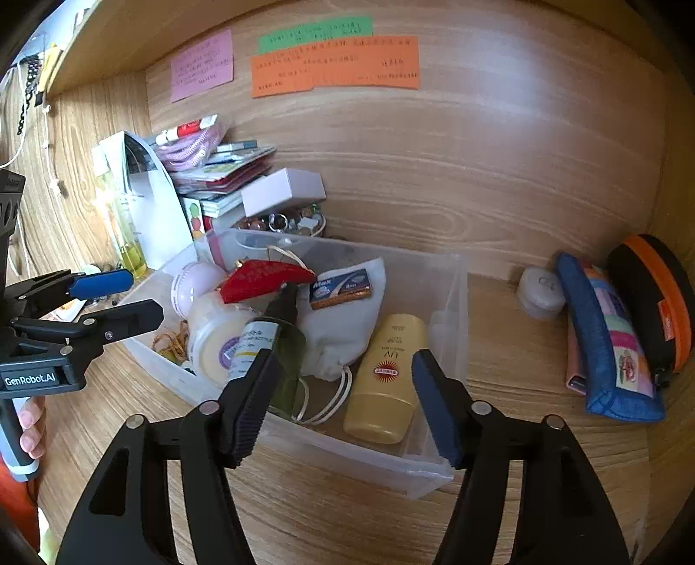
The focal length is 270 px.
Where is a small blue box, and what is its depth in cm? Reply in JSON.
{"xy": [341, 289], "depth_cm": 19.9}
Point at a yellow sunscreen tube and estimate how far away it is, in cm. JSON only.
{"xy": [389, 378], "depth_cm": 16.7}
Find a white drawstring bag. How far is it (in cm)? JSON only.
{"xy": [343, 330], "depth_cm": 18.2}
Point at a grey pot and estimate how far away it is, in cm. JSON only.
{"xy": [541, 294], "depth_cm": 23.4}
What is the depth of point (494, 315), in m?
0.25
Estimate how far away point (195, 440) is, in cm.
5.7
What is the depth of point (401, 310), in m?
0.24
